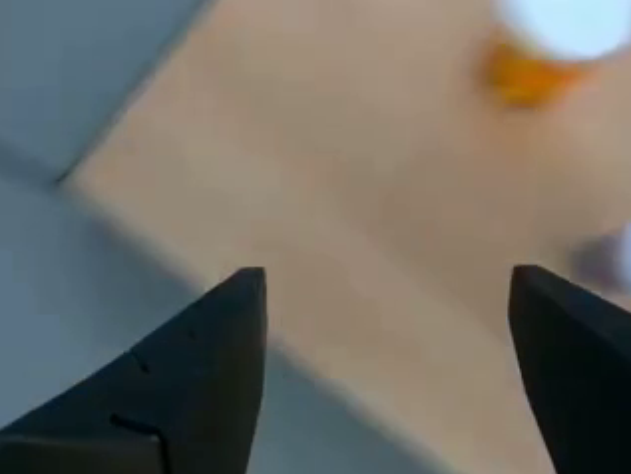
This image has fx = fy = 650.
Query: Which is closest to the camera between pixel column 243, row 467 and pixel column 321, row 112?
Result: pixel column 243, row 467
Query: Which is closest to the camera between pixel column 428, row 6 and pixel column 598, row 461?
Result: pixel column 598, row 461
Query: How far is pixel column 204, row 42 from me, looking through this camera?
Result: 27.4 cm
